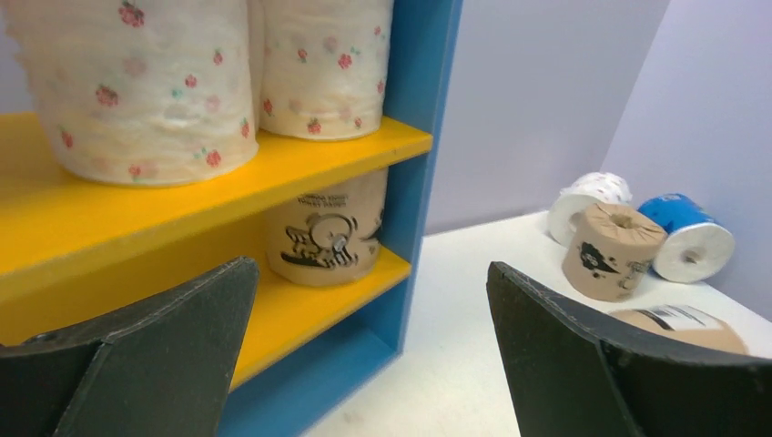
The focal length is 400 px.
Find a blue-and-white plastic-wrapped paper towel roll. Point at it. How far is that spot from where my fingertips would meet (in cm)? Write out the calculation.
Where the fingertips would meet: at (370, 268), depth ≈ 14.9 cm
Blue-and-white plastic-wrapped paper towel roll: at (698, 249), depth ≈ 59.7 cm
Forward = object depth - fingertip depth = 59.7 - 14.9 = 44.8 cm
Right of the fingertips ≈ 48.8 cm
Down from the fingertips ≈ 2.4 cm
Straight-line distance = sqrt(forward^2 + right^2 + down^2) = sqrt(44.8^2 + 48.8^2 + 2.4^2) = 66.3 cm
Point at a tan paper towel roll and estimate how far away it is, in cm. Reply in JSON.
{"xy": [679, 322], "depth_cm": 41.1}
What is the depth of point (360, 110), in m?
0.283
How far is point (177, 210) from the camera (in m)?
0.193
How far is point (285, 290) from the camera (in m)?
0.340
